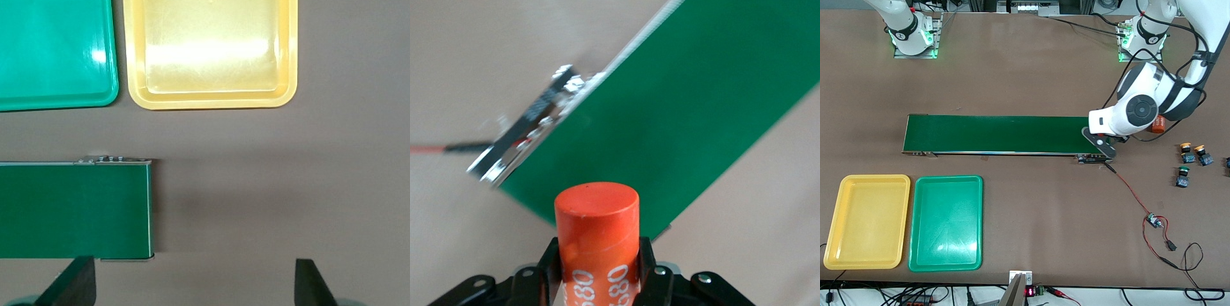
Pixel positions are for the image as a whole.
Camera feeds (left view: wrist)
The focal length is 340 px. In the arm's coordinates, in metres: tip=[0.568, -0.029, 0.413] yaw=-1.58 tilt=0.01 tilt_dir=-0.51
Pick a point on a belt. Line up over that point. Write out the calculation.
Belt: pixel (42, 207)
Where the gripper would land: (211, 151)
Error right in the picture ≈ -0.257 m
Error up in the picture ≈ -0.074 m
Picture right, in the arm's axes = (cos(yaw), sin(yaw)) = (cos(-1.58), sin(-1.58)) = (-0.009, -1.000)
Picture up, in the arm's axes = (-sin(yaw), cos(yaw)) = (1.000, -0.009)
Move = error right * picture right + error up * picture up = -0.257 * (-0.009, -1.000) + (-0.074) * (1.000, -0.009) = (-0.072, 0.258) m
Target = tip + move = (0.568, -0.029) + (-0.072, 0.258) = (0.496, 0.229) m
Length of the move = sqrt((-0.072)^2 + 0.258^2) = 0.268 m
Lined up already (within 0.02 m)? 0.268 >= 0.02, so no
